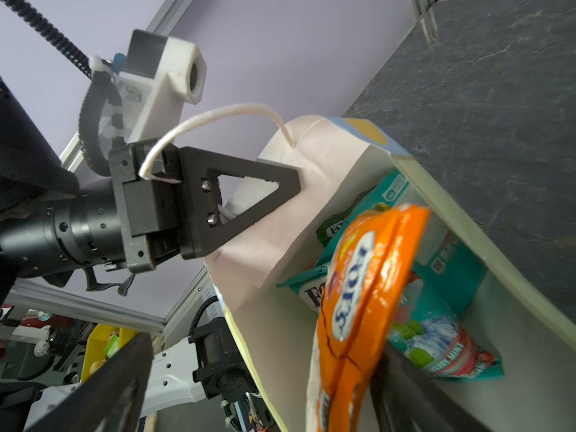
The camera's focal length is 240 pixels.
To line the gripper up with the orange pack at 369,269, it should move 3.4 cm right and 4.1 cm up.
